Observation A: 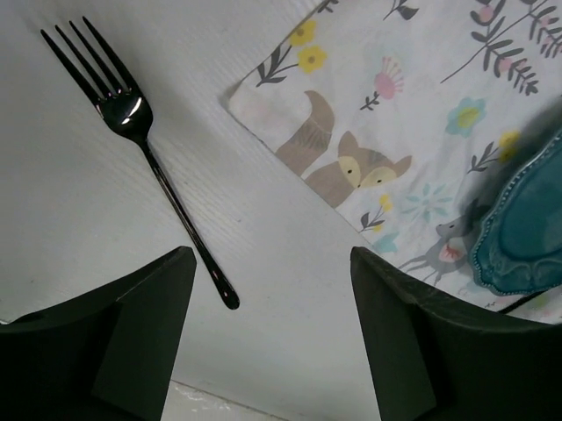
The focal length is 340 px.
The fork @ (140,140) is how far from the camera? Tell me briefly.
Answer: 17.9 centimetres.
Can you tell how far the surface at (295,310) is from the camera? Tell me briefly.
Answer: Looks like 29.6 centimetres.
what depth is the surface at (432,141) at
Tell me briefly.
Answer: It's 22.7 centimetres away.
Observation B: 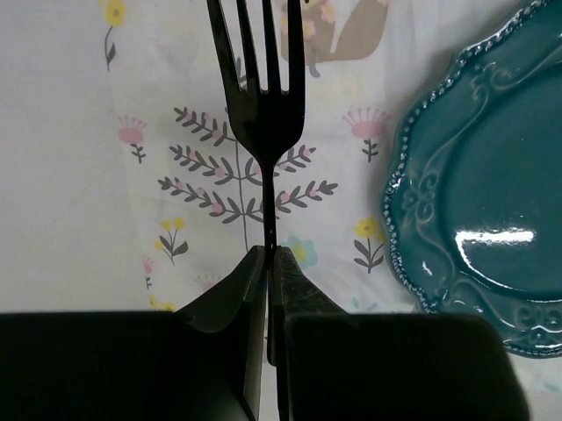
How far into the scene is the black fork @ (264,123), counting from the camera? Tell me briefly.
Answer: The camera is 11.7 centimetres from the black fork @ (264,123).
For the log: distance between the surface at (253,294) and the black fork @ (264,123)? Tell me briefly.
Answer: The distance is about 5.9 centimetres.
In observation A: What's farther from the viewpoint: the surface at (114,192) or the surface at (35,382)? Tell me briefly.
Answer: The surface at (114,192) sits farther back.
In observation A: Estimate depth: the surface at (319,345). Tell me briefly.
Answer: The depth is 33.6 centimetres.
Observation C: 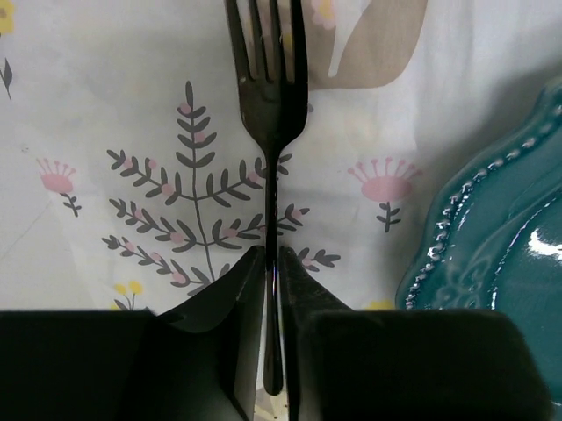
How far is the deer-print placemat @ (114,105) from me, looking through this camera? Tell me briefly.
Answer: About 12.9 centimetres from the camera.
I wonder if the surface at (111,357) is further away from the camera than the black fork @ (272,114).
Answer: no
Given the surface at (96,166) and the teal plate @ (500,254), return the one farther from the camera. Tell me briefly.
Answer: I think the surface at (96,166).
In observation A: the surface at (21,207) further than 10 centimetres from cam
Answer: yes
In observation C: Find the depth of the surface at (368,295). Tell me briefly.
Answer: Estimated at 15.0 centimetres.
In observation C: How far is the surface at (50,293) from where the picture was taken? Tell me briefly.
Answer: It's about 19.5 centimetres away.
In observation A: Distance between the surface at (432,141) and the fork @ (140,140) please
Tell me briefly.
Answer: Roughly 18.1 centimetres.
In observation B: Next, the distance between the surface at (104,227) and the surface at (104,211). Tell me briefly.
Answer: It comes to 1.3 centimetres.
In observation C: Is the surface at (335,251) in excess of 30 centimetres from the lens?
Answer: no
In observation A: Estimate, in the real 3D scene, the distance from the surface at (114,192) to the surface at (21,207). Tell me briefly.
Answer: The distance is about 4.9 centimetres.
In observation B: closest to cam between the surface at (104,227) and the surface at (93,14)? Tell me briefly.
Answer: The surface at (93,14) is closer.
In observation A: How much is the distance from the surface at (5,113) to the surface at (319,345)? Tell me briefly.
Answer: approx 29.9 centimetres
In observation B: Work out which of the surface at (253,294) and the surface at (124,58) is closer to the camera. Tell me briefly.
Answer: The surface at (253,294), it seems.
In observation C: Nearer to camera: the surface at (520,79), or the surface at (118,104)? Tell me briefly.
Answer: It's the surface at (520,79).
